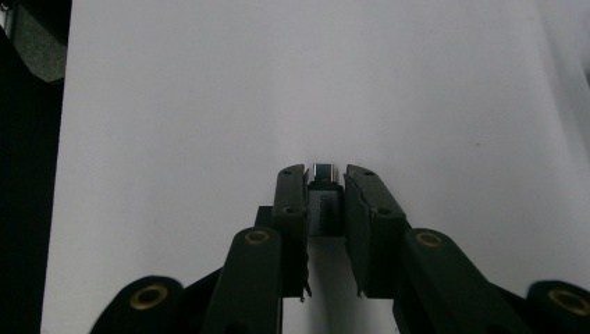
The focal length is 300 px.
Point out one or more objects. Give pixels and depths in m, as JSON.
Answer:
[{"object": "white table", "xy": [209, 105], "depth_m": 0.129}]

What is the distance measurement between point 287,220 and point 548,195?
99mm

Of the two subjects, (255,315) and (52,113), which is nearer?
(255,315)

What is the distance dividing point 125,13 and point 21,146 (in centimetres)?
9.2

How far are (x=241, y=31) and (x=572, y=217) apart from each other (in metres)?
0.15

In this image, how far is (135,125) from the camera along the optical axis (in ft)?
0.43

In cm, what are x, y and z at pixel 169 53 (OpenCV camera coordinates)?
(-5.7, -5.2, 13.7)

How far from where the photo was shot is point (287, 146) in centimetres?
12.1

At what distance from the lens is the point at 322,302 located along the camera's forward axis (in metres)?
0.11

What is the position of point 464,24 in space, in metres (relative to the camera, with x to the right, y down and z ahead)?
(0.071, -0.060, 0.124)

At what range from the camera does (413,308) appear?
0.06 m

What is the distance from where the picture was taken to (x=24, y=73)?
7.29 inches

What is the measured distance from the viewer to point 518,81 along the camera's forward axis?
117 mm

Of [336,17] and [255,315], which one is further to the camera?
[336,17]

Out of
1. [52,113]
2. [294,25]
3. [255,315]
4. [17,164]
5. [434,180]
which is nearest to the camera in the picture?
[255,315]

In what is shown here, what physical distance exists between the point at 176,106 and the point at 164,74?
17 mm

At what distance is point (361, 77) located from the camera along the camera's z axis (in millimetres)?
124

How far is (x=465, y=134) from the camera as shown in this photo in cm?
11.4
